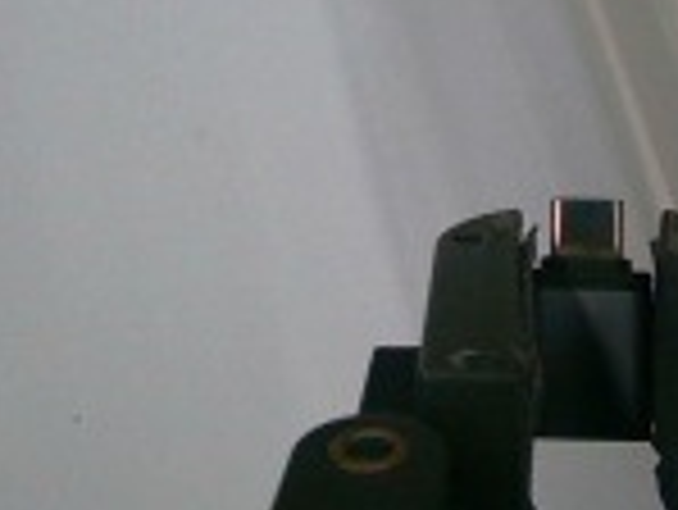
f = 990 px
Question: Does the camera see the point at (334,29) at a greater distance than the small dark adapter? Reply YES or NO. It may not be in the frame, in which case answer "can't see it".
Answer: YES

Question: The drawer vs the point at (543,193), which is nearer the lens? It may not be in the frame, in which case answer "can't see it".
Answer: can't see it

